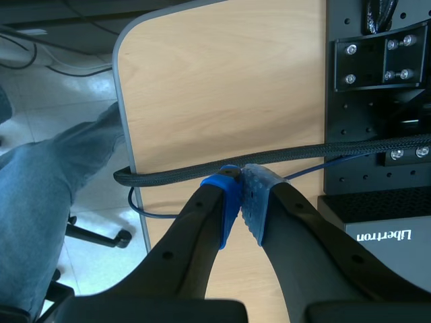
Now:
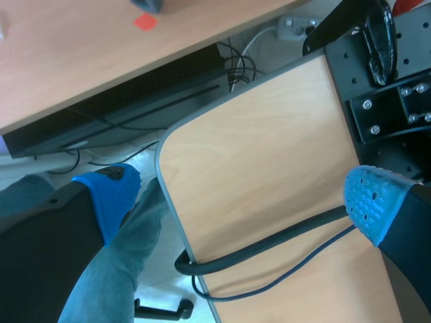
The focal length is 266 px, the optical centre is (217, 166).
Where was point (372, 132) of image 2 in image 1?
[347, 81]
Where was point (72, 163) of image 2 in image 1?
[26, 60]
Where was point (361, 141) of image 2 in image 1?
[334, 88]
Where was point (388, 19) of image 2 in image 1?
out of view
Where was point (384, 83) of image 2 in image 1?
[374, 31]
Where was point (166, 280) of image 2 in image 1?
[110, 209]
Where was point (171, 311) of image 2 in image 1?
[108, 238]
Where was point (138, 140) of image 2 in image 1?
[108, 56]
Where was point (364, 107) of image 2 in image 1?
[348, 51]
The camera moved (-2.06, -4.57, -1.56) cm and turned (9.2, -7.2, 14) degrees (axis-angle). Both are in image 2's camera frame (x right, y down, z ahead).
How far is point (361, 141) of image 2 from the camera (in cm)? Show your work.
Same point in image 1: (334, 88)
Lens distortion: small
With the camera's turn undone = (334, 88) rotated by (-9.2, 7.2, -14) degrees = (352, 99)
Disparity in y = 99 - 141 = -42 px
Pixels from centre = 99 - 166 = -67 px
Depth = (focal length · move down - pixels from centre · move ahead) / disparity = (266 · (-4.57) - (-67) · (-1.56)) / (-42) = (-1215.62 - 104.52) / (-42) = -1320.14 / (-42) = 31.4 cm
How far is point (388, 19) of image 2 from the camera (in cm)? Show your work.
Same point in image 1: out of view, so can't triangulate
Depth ≈ 26.9 cm
